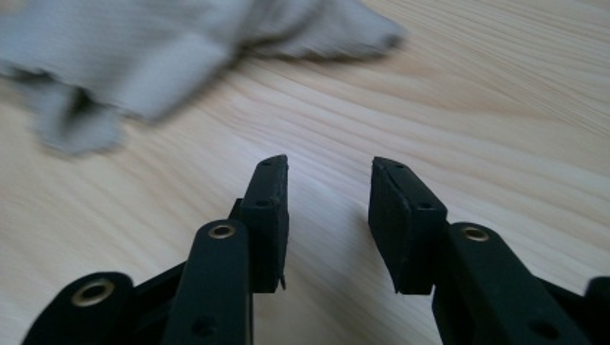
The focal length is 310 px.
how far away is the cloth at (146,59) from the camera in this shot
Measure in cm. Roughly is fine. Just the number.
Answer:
14
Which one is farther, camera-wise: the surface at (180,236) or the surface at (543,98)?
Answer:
surface at (543,98)
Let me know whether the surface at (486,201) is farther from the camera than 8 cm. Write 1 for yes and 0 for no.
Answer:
1
